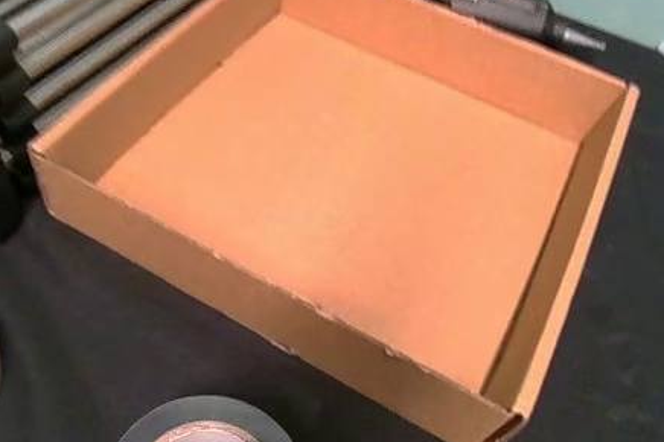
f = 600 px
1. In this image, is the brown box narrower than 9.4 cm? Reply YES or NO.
NO
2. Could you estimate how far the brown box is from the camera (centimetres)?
28.9
